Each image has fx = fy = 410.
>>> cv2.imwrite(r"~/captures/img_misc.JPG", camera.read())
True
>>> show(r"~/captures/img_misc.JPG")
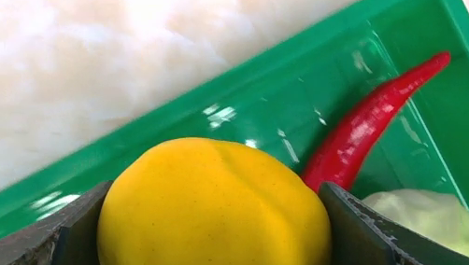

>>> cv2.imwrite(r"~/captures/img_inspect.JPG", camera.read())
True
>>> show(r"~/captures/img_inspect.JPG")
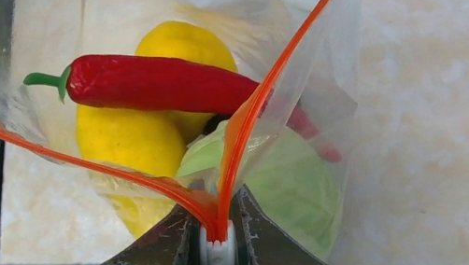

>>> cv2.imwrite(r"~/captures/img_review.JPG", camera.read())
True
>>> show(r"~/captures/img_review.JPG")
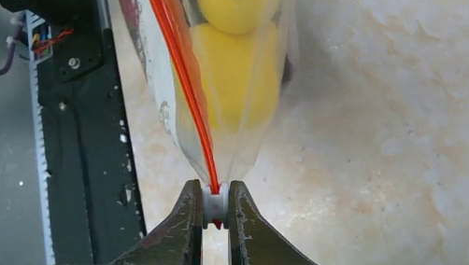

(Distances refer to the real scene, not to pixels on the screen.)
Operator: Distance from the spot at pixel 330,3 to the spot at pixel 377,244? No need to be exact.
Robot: approx 22 cm
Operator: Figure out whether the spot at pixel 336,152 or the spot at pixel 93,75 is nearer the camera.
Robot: It's the spot at pixel 336,152.
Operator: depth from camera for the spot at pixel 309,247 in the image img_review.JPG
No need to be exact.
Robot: Around 34 cm.
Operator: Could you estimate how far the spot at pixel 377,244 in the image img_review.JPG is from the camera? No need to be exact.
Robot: Estimated at 32 cm.
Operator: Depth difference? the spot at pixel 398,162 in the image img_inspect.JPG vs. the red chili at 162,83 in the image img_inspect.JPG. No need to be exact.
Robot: 12 cm.
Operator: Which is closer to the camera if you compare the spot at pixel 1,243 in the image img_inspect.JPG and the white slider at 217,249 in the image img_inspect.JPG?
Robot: The white slider at 217,249 in the image img_inspect.JPG is closest.
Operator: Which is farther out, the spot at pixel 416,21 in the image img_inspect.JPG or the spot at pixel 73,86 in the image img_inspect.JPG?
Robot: The spot at pixel 416,21 in the image img_inspect.JPG is further.
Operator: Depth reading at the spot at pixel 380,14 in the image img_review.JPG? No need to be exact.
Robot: Roughly 36 cm from the viewpoint.
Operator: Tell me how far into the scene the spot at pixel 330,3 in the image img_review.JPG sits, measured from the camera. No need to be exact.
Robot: I'd say 38 cm.
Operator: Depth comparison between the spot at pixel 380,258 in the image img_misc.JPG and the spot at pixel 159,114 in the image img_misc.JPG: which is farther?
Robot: I think the spot at pixel 159,114 in the image img_misc.JPG.
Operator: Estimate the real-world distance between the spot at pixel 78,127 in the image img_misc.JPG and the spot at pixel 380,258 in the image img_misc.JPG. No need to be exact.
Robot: It comes to 20 cm.
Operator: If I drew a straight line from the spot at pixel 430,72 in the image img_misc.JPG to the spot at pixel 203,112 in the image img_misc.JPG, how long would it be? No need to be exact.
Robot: About 12 cm, straight-line.
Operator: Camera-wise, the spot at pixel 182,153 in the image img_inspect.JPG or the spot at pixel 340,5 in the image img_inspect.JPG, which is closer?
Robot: The spot at pixel 182,153 in the image img_inspect.JPG is closer to the camera.
